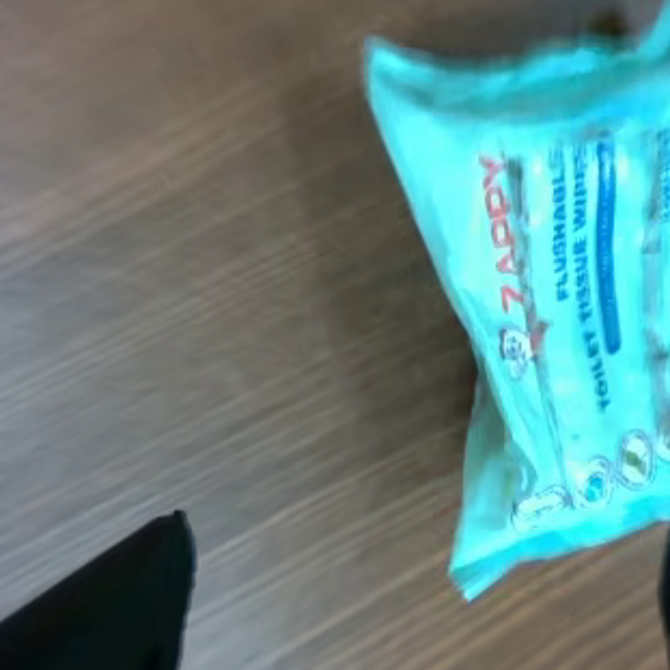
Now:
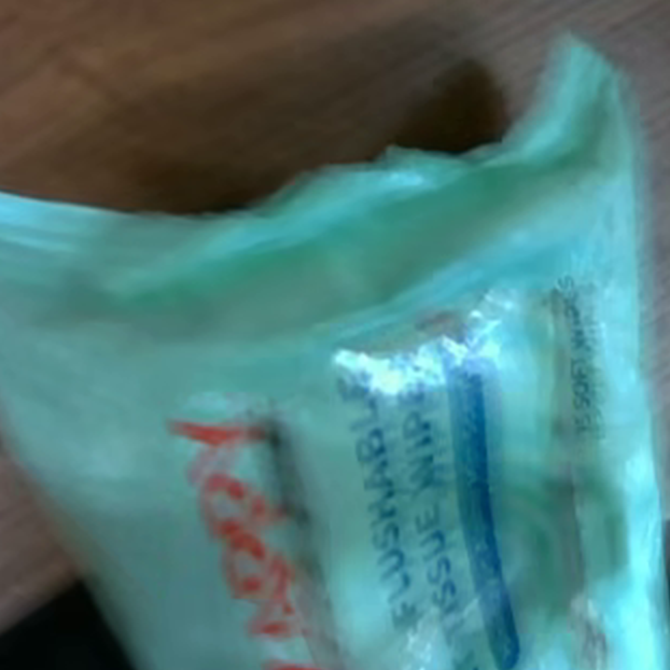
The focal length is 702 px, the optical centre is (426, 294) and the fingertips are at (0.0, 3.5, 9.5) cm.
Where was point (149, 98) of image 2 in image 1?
[442, 20]
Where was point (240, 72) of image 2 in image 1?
[487, 7]
